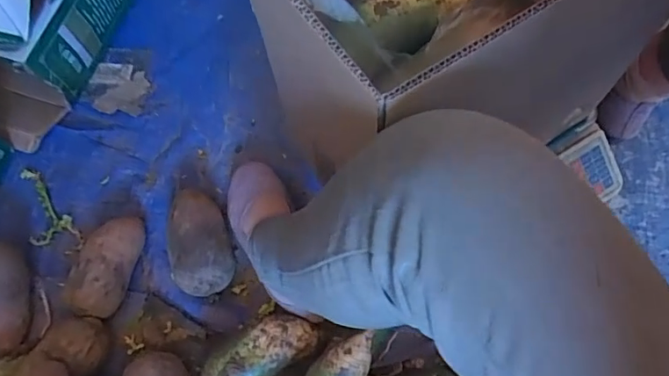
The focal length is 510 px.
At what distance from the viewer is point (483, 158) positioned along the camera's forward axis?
9.48 inches

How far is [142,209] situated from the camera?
70.5cm

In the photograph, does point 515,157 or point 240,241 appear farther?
point 240,241

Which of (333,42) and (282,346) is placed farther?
(282,346)

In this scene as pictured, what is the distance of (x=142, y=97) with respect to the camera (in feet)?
2.509

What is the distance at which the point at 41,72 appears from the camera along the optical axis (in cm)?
65.9

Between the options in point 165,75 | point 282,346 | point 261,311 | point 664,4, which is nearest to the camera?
point 664,4

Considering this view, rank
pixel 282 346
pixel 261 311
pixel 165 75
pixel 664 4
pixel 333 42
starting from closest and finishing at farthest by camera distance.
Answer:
1. pixel 333 42
2. pixel 664 4
3. pixel 282 346
4. pixel 261 311
5. pixel 165 75

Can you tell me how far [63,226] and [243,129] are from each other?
0.276 metres

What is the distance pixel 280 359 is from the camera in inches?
23.31

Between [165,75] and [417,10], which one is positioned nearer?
[417,10]

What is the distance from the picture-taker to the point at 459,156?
24.3cm

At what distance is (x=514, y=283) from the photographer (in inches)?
9.26

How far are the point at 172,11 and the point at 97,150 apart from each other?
24.8 cm

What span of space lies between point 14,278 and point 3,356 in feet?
0.316

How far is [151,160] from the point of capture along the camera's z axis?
73.6 centimetres

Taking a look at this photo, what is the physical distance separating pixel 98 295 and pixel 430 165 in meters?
0.521

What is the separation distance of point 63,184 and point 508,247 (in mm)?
660

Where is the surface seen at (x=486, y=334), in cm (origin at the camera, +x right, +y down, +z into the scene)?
(7.3, 7.0, 24.6)

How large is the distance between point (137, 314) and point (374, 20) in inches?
18.46

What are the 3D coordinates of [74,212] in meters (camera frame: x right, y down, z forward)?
(-0.357, 0.033, 0.704)

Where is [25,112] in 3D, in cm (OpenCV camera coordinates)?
(-45.1, -11.1, 74.8)

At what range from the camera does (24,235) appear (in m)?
0.681
